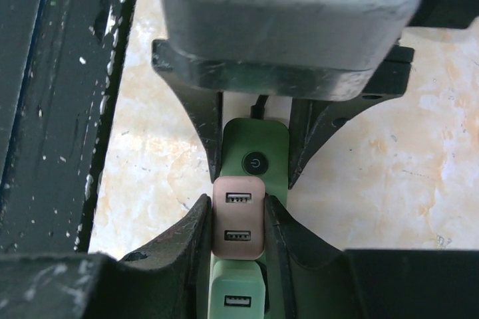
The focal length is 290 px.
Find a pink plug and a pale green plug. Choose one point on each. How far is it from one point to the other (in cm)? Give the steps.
Pink plug: at (237, 216), depth ≈ 13.6 cm
Pale green plug: at (237, 292), depth ≈ 13.3 cm
Gap in the image plane ≈ 3.5 cm
Depth gap = 13.6 - 13.3 = 0.3 cm
Total distance = sqrt(gap in the image plane^2 + depth gap^2) = sqrt(3.5^2 + 0.3^2) = 3.5 cm
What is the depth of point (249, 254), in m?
0.134
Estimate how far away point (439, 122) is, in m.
0.228
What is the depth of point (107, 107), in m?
0.222
